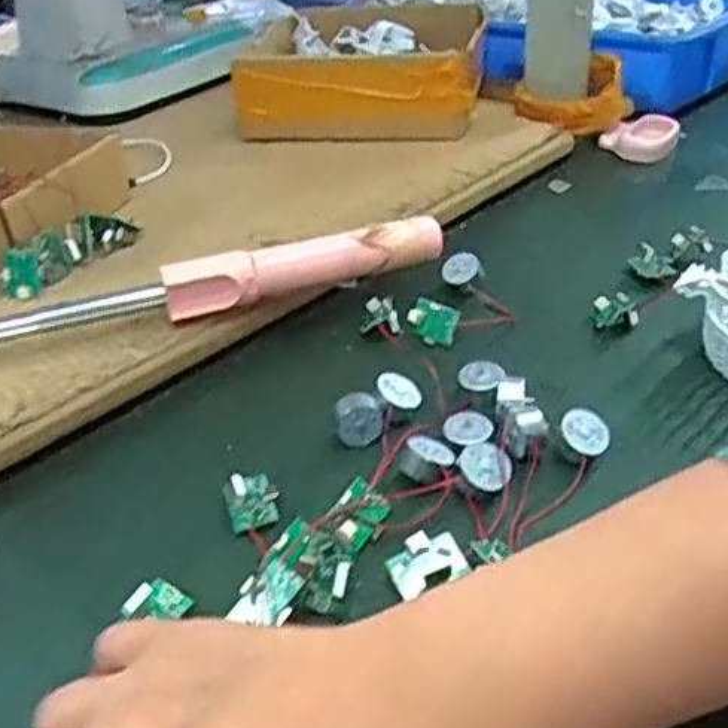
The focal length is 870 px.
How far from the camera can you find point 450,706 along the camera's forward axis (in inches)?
9.22

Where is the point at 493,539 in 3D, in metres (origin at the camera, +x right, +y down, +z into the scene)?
(0.054, 0.074, 0.370)

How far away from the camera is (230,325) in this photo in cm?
49.4

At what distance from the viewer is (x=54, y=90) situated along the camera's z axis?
78.8cm

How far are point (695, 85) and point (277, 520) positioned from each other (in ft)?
1.80

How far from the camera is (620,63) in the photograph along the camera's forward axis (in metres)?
0.72

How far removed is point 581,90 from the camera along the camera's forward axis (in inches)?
28.32

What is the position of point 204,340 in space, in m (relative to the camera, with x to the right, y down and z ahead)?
(-0.088, -0.013, 0.483)

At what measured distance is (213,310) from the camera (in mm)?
488

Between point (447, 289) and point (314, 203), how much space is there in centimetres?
14.2

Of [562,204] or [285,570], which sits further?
[562,204]

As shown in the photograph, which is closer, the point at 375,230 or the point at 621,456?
the point at 621,456

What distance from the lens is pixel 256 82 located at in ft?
2.25

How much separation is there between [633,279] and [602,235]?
85mm

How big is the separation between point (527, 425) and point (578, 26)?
0.40 m

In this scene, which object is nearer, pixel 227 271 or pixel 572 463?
pixel 572 463

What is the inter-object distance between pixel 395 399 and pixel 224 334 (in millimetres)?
112

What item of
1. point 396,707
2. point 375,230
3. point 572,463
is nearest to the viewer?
point 396,707

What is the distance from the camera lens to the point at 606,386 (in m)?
0.48

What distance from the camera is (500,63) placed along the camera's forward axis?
802mm

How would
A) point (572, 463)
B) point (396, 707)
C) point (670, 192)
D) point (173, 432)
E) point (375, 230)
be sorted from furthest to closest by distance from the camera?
point (670, 192) → point (375, 230) → point (173, 432) → point (572, 463) → point (396, 707)

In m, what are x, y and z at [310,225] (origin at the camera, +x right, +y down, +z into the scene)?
(-0.037, -0.094, 0.595)

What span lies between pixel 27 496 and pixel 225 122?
0.39 m
